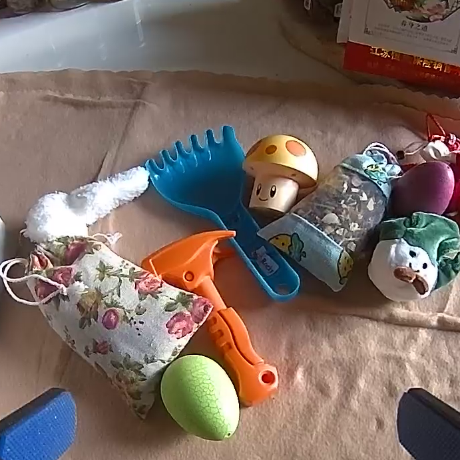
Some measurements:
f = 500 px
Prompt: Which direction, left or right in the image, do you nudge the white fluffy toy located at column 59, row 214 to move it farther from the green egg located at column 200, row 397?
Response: left

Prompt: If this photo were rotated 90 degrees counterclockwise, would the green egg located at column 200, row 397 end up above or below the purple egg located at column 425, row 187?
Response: below

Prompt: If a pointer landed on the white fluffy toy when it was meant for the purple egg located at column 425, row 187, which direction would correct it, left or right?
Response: right

